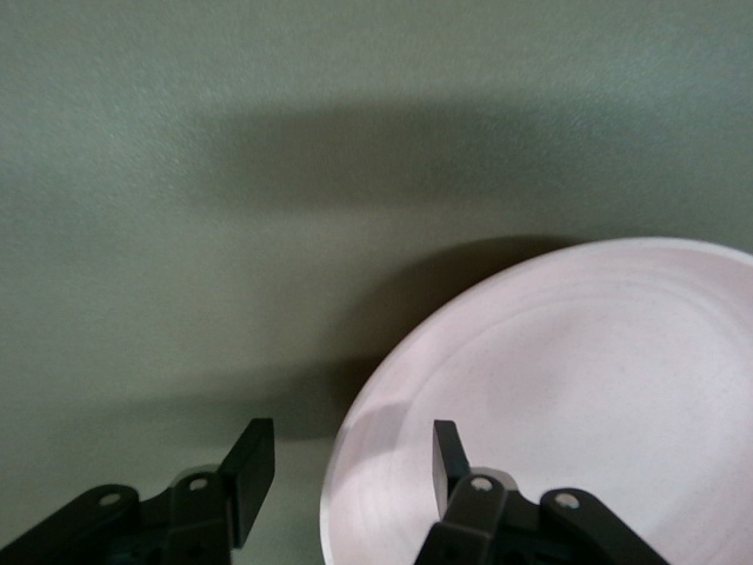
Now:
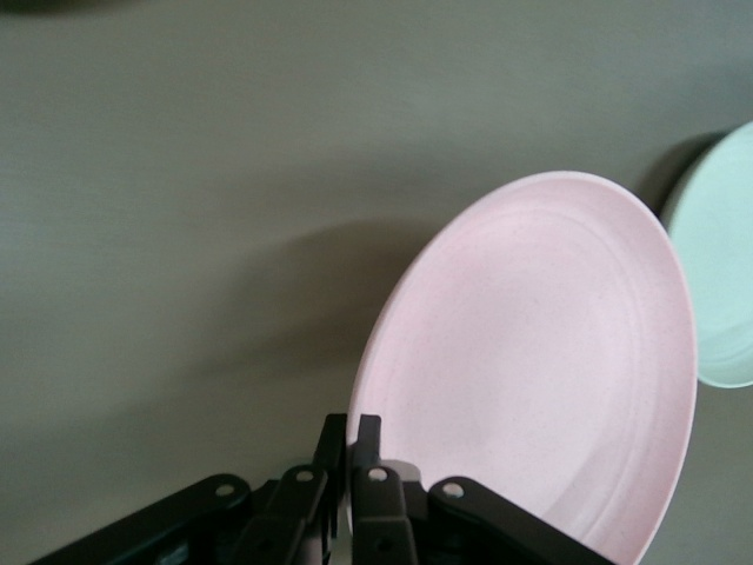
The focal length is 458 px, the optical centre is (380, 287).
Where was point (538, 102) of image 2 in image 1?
out of view
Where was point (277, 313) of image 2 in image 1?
out of view
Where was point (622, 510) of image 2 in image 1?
out of view
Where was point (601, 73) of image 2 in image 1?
out of view
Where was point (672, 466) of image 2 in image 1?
out of view
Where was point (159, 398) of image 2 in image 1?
out of view
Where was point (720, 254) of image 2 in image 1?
out of view
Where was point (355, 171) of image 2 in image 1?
out of view
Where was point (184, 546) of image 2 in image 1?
on the gripper
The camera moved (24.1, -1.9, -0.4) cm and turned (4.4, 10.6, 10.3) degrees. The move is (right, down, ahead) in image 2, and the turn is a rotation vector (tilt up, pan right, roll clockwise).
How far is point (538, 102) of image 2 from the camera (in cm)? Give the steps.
Same point in image 1: out of view, so can't triangulate
Depth by eye ≈ 25.6 cm
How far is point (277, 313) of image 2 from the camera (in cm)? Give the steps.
Same point in image 1: out of view, so can't triangulate
Depth by eye ≈ 22.7 cm
